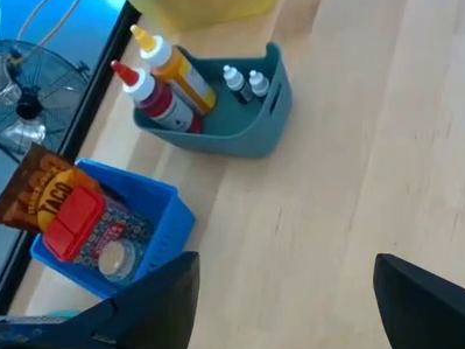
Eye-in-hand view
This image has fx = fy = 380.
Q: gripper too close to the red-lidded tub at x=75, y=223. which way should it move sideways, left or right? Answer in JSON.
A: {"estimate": "right"}
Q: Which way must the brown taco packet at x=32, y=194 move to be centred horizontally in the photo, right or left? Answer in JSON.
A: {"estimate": "right"}
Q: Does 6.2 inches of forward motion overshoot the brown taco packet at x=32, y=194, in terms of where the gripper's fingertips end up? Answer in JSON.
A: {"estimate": false}
